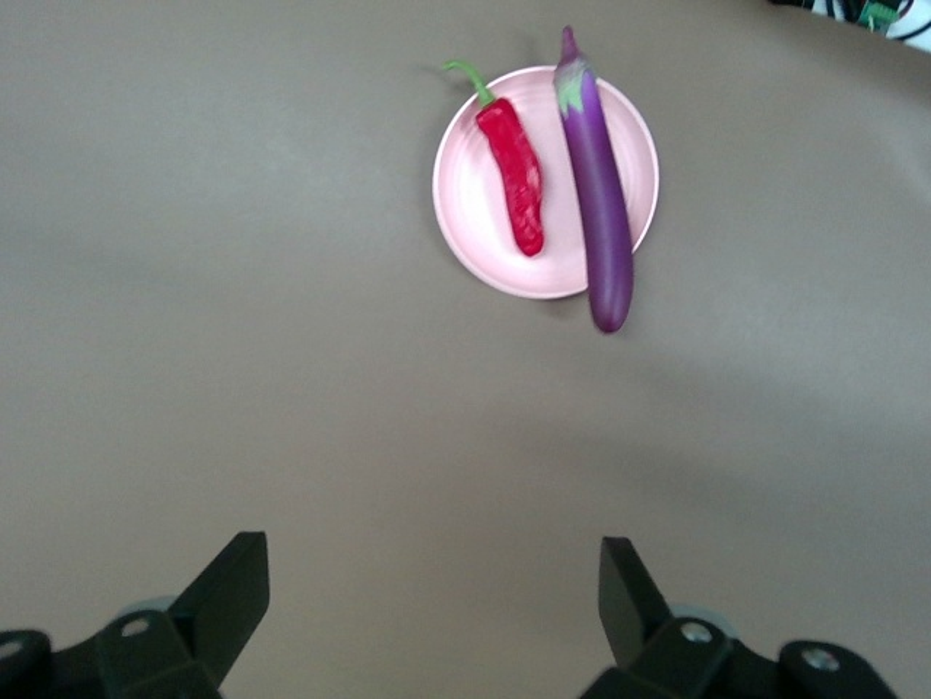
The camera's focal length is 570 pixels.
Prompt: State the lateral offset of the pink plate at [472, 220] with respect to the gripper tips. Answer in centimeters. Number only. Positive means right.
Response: +1.1

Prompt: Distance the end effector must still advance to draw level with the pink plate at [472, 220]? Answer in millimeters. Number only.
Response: 375

